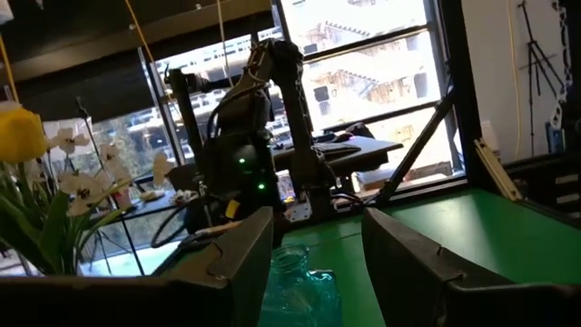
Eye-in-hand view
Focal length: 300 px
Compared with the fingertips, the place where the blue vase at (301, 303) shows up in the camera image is lower.
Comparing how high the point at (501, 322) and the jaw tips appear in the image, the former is lower.
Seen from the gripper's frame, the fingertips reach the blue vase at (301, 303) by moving 0.1 inches to the left, 6.0 inches down and 4.4 inches forward.
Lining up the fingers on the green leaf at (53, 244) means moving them 9.7 inches to the left and 4.5 inches down.
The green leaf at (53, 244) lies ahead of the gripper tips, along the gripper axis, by 5.7 inches.
